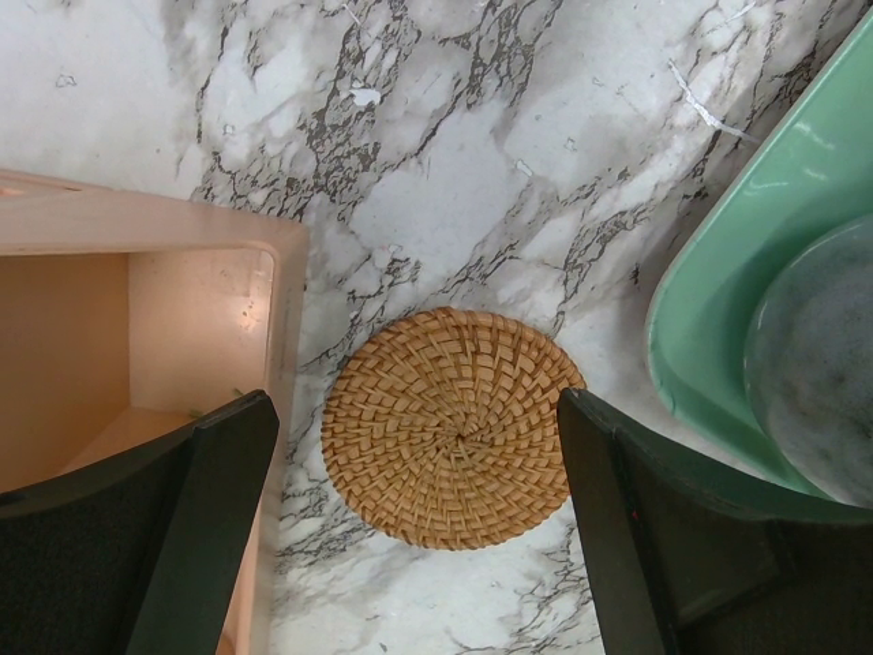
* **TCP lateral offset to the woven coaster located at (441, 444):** Right: 0.7cm
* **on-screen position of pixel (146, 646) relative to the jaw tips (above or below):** Below
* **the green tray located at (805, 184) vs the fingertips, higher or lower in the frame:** Higher
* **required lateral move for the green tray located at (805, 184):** Right
